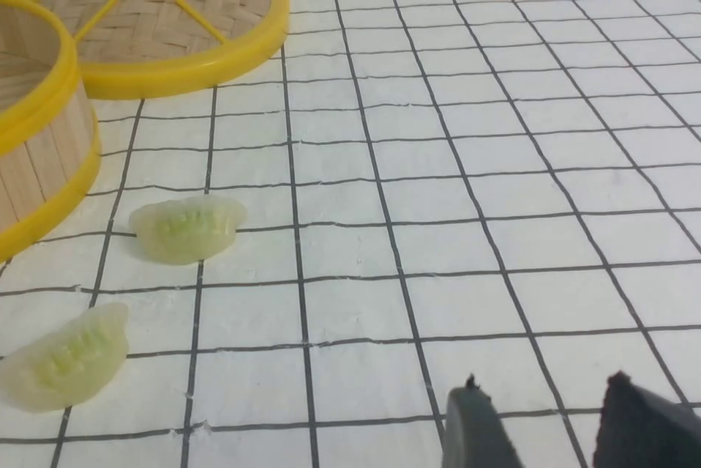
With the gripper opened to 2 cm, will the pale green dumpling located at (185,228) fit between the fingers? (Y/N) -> N
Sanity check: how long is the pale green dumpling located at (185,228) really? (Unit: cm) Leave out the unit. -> 5.2
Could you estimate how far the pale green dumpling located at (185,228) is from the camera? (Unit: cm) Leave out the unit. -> 30.7
